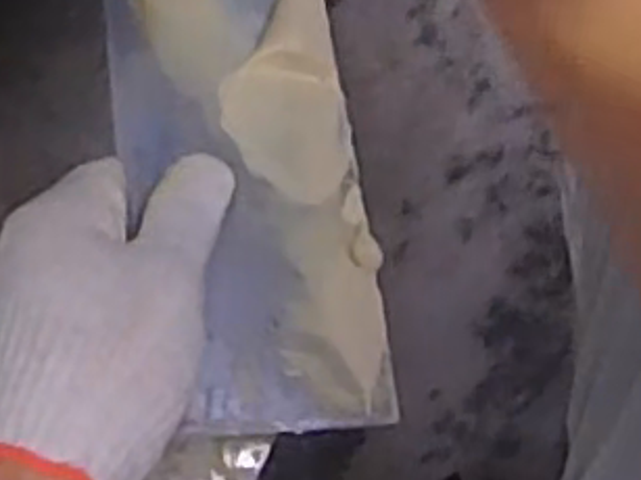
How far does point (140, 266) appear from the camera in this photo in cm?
38.1

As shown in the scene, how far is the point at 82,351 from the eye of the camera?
14.37 inches

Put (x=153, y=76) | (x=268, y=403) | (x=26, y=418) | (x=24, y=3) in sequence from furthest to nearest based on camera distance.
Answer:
(x=24, y=3) → (x=153, y=76) → (x=268, y=403) → (x=26, y=418)

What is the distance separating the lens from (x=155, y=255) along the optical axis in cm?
38.6

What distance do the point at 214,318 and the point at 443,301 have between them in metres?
0.321

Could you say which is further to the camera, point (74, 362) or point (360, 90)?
point (360, 90)

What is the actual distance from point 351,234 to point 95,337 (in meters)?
0.128

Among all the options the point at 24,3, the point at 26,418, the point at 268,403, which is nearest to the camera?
the point at 26,418

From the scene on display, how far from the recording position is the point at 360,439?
2.385 feet

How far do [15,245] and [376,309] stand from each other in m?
0.137

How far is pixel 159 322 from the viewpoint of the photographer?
14.81 inches

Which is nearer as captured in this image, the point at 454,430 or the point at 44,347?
the point at 44,347

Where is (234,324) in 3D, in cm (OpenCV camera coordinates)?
(-3.1, 3.0, 42.5)

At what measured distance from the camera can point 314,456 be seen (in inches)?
28.74

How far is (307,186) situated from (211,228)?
60 millimetres

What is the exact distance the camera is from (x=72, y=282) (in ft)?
1.236

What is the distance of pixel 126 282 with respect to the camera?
0.376 metres

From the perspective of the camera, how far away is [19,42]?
2.245 feet

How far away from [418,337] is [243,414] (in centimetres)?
32.4

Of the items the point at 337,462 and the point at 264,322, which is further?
the point at 337,462

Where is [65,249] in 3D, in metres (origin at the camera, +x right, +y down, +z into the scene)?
(-0.083, 0.003, 0.385)

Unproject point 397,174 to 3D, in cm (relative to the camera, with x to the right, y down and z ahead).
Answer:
(4.7, -4.0, 70.4)
